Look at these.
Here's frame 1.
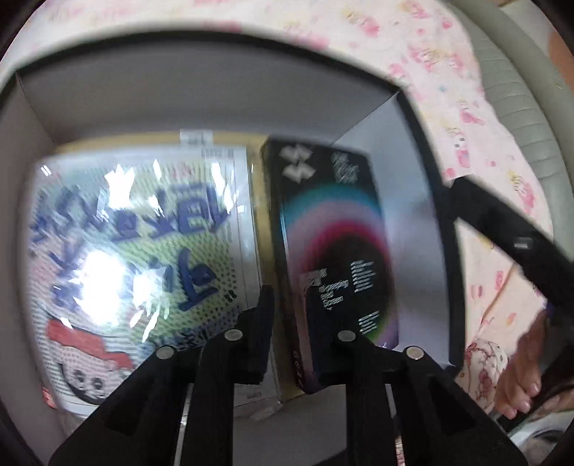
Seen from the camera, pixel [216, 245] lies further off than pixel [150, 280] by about 0.02m.
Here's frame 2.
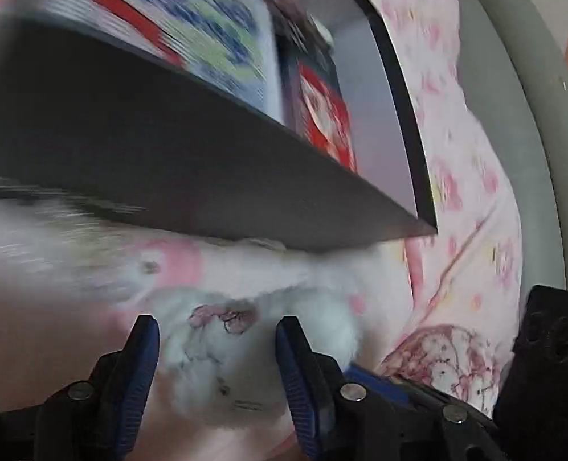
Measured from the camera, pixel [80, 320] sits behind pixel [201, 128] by 0.04m.
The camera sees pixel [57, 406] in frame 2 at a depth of 0.06m.
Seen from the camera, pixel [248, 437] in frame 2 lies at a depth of 0.18m.
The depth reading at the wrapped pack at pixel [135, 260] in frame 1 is 0.10m.
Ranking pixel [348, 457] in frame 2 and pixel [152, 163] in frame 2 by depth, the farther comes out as pixel [152, 163] in frame 2.
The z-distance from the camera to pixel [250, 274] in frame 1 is 0.13m.
